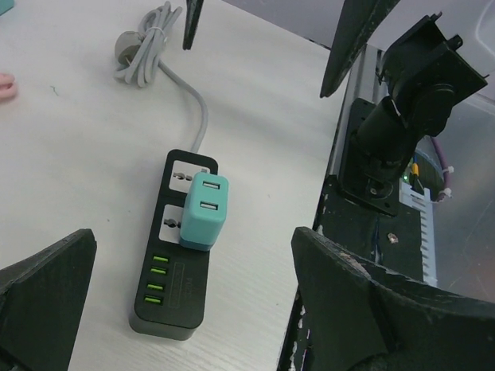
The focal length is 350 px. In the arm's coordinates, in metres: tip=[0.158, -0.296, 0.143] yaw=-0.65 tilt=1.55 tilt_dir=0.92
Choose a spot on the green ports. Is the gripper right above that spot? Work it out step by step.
Green ports: pixel (155, 287)
Going straight down, the gripper lands at: (163, 314)
Offset right in the picture ≈ -0.006 m
Offset up in the picture ≈ 0.019 m
Picture right, in the arm's axes = (cos(yaw), sin(yaw)) = (cos(-0.65), sin(-0.65)) = (0.796, -0.605)
Picture up, in the arm's axes = (-sin(yaw), cos(yaw)) = (0.605, 0.796)
Move = offset right × picture right + offset up × picture up = -0.006 × (0.796, -0.605) + 0.019 × (0.605, 0.796) = (0.007, 0.019) m
New position = tip + move = (0.158, -0.296) + (0.007, 0.019) = (0.165, -0.277) m
Distance to move = √(0.007² + 0.019²) = 0.02025 m
Lined up (within 0.02 m)? 0.02025 ≥ 0.02, so no
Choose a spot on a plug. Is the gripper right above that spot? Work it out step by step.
Plug: pixel (203, 210)
Going straight down, the gripper lands at: (163, 314)
Offset right in the picture ≈ 0.018 m
Offset up in the picture ≈ 0.054 m
Picture right, in the arm's axes = (cos(yaw), sin(yaw)) = (cos(-0.65), sin(-0.65)) = (0.796, -0.605)
Picture up, in the arm's axes = (-sin(yaw), cos(yaw)) = (0.605, 0.796)
Move = offset right × picture right + offset up × picture up = 0.018 × (0.796, -0.605) + 0.054 × (0.605, 0.796) = (0.047, 0.032) m
New position = tip + move = (0.158, -0.296) + (0.047, 0.032) = (0.205, -0.264) m
Distance to move = √(0.047² + 0.032²) = 0.057 m
Lined up (within 0.02 m)? 0.057 ≥ 0.02, so no
